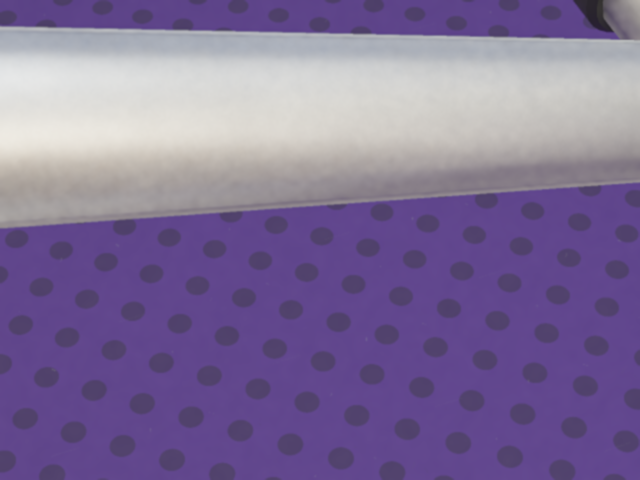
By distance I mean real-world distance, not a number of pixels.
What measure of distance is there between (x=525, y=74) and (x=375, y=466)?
1153 millimetres

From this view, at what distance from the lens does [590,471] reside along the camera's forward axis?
5.320 ft

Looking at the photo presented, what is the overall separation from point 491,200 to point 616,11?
3.915ft

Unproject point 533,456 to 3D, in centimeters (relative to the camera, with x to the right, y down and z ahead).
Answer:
(20.7, 21.0, 163.3)

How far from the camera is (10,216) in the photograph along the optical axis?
396mm

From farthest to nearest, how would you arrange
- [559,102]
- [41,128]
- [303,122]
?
[559,102] → [303,122] → [41,128]

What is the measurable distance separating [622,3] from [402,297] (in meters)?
1.122

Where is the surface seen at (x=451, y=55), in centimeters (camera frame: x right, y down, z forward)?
(3.8, -5.4, 49.0)

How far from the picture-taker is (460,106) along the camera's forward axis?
1.581 ft

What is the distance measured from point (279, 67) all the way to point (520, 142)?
0.095m

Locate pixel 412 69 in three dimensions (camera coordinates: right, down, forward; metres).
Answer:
(0.026, -0.048, 0.474)

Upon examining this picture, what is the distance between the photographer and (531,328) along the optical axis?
5.674 ft

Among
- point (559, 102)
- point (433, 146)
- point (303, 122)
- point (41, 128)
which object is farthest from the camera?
point (559, 102)

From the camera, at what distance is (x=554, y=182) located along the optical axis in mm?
531

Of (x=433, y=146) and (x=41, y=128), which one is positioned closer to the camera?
(x=41, y=128)

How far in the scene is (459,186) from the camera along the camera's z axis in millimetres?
500

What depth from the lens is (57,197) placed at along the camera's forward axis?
39.8cm

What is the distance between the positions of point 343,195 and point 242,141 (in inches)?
1.99

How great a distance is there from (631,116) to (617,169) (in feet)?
0.065

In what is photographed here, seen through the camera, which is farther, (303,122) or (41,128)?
(303,122)

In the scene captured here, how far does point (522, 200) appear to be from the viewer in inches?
72.38

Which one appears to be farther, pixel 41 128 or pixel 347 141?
pixel 347 141

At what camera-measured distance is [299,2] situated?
203.9 centimetres
